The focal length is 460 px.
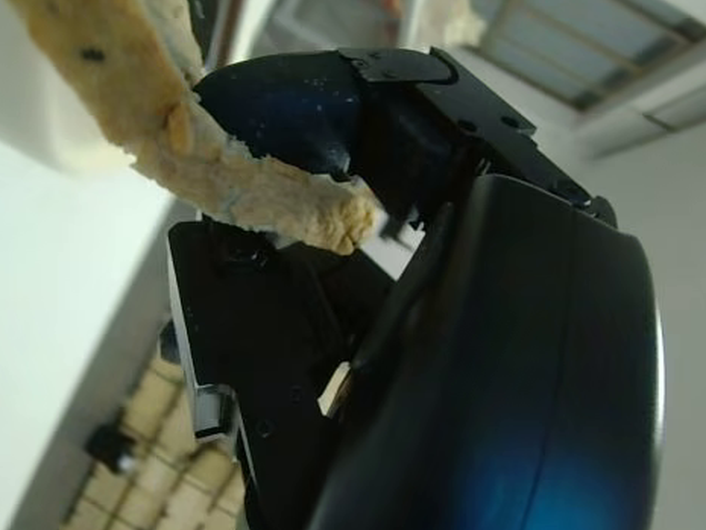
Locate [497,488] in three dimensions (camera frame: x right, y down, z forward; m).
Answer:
(0.017, 0.026, 0.053)

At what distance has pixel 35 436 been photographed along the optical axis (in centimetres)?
58.8

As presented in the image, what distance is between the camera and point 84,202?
44.5 cm

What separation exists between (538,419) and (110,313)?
0.660m

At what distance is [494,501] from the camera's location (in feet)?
0.173

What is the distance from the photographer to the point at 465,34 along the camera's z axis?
1654 mm

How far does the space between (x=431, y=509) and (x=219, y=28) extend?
0.716 ft

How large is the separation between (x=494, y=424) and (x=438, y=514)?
0.012 m

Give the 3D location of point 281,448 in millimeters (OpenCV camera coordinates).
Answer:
(-11, 28, 68)

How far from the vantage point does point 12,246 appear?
1.253ft

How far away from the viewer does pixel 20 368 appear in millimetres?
479

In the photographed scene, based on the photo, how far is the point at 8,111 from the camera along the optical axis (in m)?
0.137

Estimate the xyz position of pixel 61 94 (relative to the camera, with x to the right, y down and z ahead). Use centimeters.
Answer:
(-8.6, -5.0, 13.3)

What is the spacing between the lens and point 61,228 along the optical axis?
432mm

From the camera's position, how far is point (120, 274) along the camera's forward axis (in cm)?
58.7
